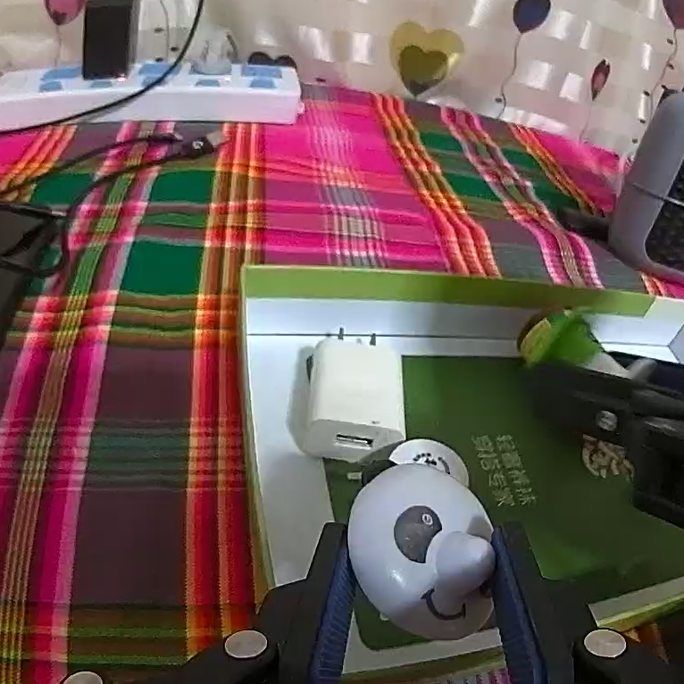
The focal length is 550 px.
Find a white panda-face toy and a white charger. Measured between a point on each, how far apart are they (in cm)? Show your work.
White panda-face toy: pixel (421, 554), depth: about 10.9 cm
White charger: pixel (356, 380), depth: about 18.5 cm
Gap across the image: about 4.3 cm
Depth gap = 18.5 - 10.9 = 7.6 cm
Straight-line distance = sqrt(gap across the image^2 + depth gap^2) = sqrt(4.3^2 + 7.6^2) = 8.7 cm
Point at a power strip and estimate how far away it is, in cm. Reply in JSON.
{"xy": [262, 94], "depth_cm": 34.1}
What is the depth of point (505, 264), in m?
0.31
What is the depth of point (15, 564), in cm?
12.8
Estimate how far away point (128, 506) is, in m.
0.15
